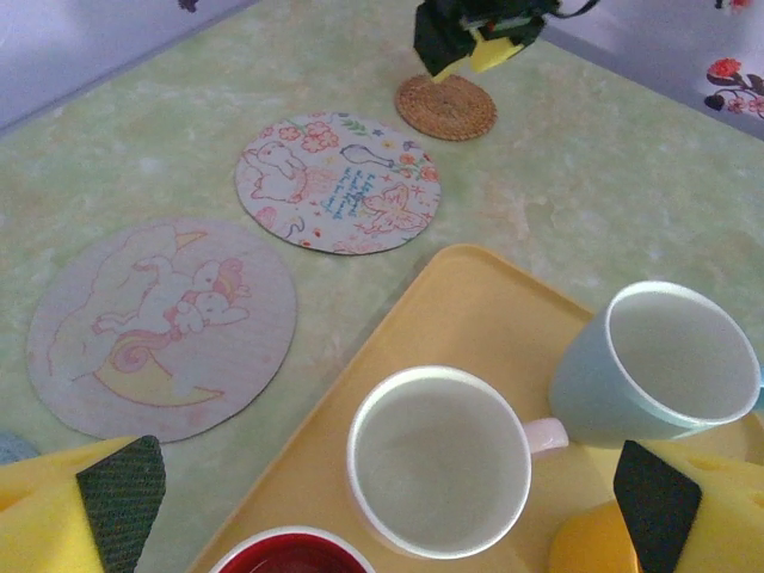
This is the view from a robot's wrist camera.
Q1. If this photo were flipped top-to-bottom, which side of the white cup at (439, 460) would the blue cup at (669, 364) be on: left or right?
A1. right

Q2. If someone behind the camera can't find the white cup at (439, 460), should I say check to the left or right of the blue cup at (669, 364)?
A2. left

